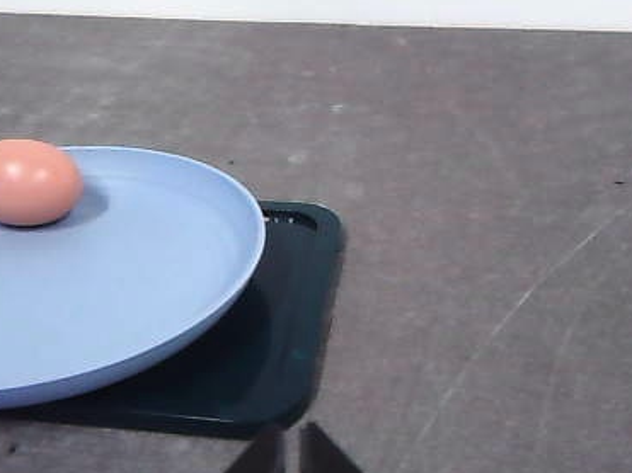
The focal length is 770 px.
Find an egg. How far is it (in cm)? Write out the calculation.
Location: (22, 182)
Opposite edges: (22, 140), (22, 225)
Size in the image = 225 - 140 = 85 px
True size: about 4.2 cm
Distance from the camera = focal length * true size / size in the image = 770 * 4.2 / 85 = 38.0 cm
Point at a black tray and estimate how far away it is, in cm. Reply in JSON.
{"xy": [246, 375], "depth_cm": 30.1}
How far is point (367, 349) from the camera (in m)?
0.32
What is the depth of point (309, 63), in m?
0.61
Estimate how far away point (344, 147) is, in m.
0.48
